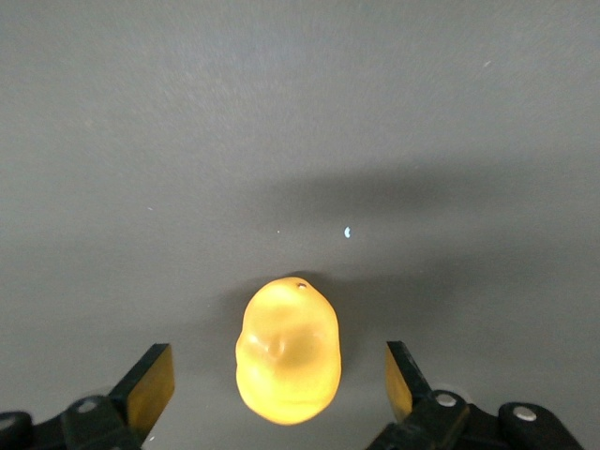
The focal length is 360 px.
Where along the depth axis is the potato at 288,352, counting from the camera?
Around 192 millimeters
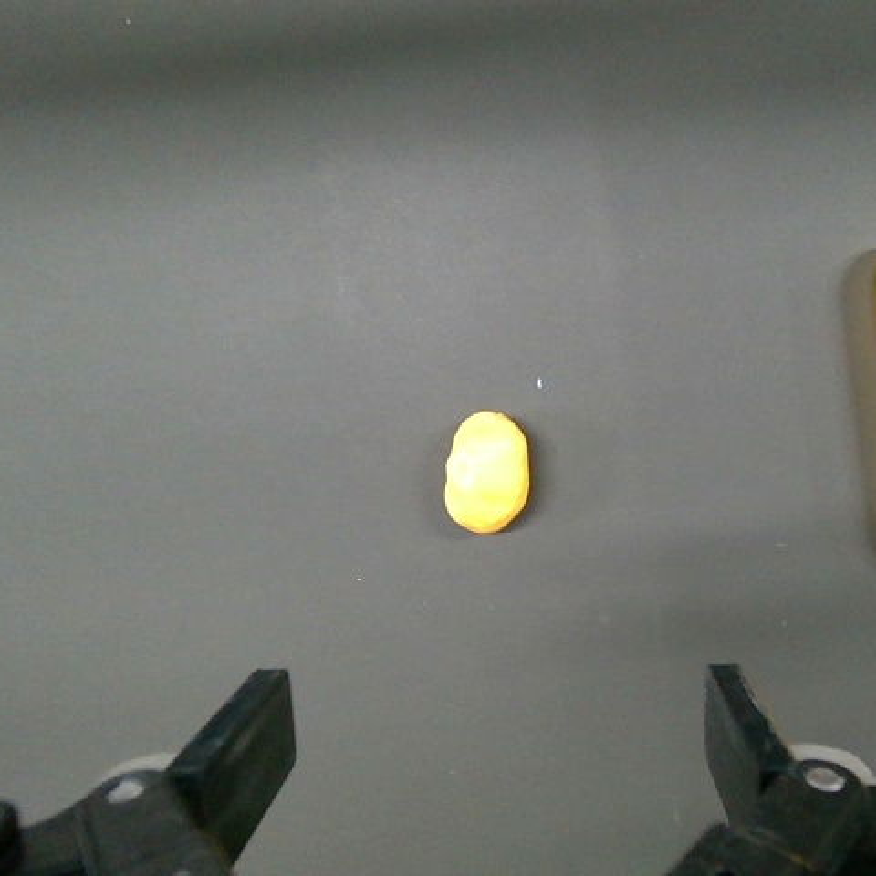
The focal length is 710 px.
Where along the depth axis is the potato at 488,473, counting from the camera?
Around 513 millimeters
